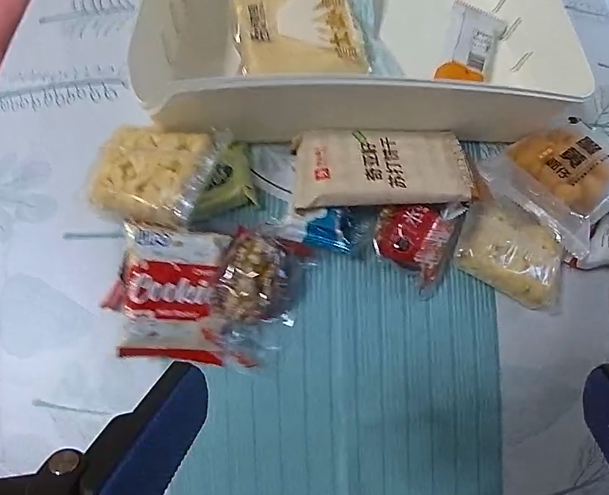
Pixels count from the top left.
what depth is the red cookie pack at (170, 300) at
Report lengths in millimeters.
About 281 mm.
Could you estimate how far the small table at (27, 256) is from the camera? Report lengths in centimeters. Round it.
About 31 cm.
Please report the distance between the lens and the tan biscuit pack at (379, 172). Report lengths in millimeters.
About 306 mm.
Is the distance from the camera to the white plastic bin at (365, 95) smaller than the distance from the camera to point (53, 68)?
Yes.
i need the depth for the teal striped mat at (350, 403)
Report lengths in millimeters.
About 301 mm.
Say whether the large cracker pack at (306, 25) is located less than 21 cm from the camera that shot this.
No.
